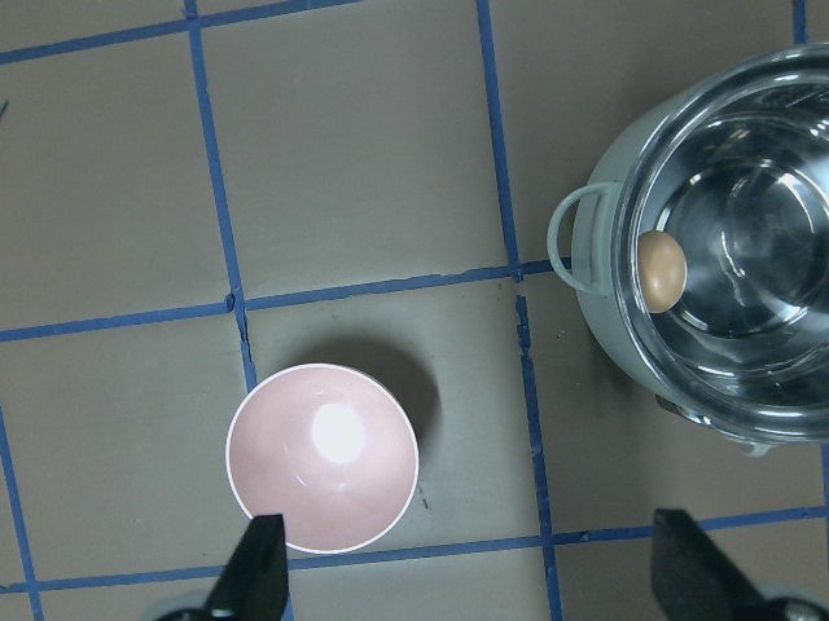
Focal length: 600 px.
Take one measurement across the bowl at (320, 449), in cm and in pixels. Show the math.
True size ≈ 14.8 cm
Edges: (245, 399), (402, 514)
Size in pixels = √((402 - 245)² + (514 - 399)²) = 195 px
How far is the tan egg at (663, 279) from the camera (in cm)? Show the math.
True size ≈ 5.6 cm
Edges: (655, 230), (668, 308)
Size in pixels = √((668 - 655)² + (308 - 230)²) = 79 px
Depth = focal length · true size / size in pixels = 600 · 5.6 / 79 = 42.5 cm
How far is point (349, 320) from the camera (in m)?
0.518
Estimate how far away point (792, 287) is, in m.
0.456
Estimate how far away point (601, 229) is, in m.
0.381
